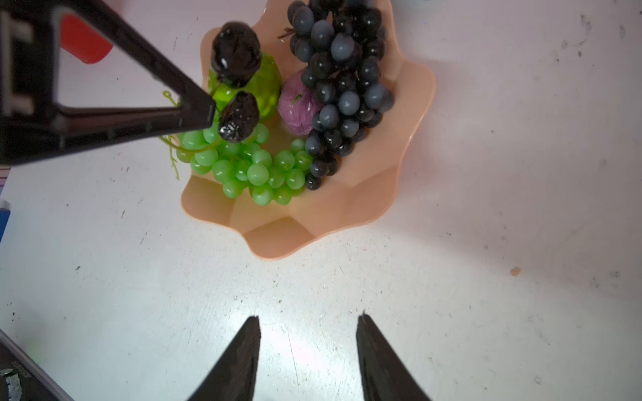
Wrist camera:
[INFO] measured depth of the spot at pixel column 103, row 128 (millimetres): 93
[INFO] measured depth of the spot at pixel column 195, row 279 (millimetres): 277
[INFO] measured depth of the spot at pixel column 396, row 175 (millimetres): 173
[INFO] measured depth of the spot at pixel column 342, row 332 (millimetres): 220
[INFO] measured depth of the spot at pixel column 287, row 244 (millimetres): 190
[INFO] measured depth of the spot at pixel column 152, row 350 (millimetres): 277
